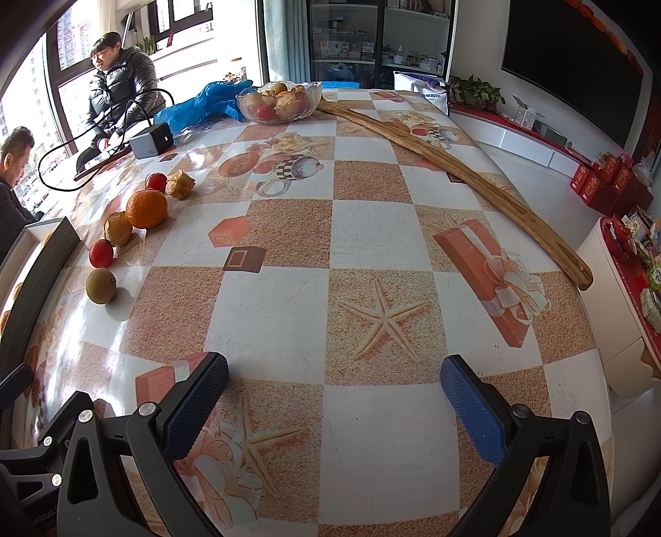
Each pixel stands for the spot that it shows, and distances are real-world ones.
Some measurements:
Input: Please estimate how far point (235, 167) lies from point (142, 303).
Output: 16.2 centimeters
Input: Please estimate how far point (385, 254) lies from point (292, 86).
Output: 35.2 centimeters
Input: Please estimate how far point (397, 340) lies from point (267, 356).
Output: 6.2 centimeters
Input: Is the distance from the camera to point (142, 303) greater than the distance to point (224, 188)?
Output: No
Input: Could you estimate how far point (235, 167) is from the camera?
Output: 22.4 centimeters
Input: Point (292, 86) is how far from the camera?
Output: 31.5 centimeters
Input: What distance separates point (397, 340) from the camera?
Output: 11.8 centimeters
